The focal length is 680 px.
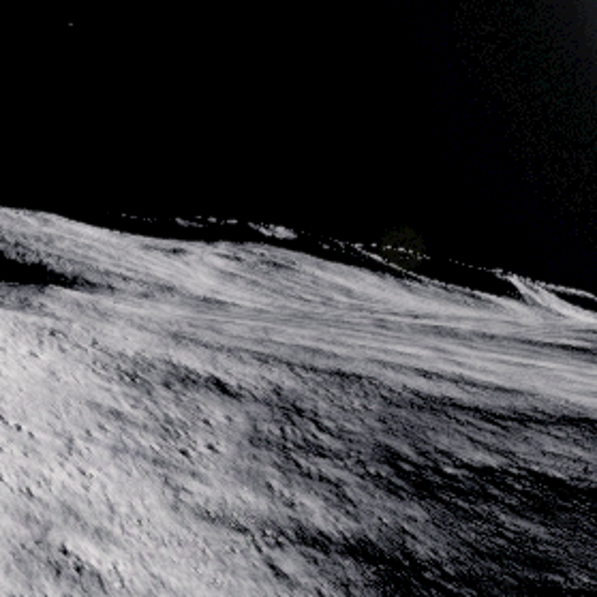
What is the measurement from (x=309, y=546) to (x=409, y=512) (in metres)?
10.6

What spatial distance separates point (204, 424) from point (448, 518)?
2127 cm

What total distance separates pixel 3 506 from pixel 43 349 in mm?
31759

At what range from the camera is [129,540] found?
35.9 m

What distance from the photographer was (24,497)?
117 ft

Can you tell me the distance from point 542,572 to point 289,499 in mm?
17255

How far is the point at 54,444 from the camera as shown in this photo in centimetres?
4370

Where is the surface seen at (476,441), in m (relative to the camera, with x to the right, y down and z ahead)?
(17.35, 14.52, 67.16)

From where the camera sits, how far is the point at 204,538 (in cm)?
3917

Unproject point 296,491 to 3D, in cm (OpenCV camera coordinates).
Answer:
(-24, 1437, 4929)

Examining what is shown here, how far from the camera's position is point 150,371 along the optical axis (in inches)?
2719

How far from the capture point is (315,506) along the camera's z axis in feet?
156

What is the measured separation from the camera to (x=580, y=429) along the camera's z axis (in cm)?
7559

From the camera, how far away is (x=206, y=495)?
44.6 metres

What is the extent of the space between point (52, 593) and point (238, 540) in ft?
43.9

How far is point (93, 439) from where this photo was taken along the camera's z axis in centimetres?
4701

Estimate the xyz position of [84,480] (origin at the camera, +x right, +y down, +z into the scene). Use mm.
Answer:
(-13009, 11232, 40412)
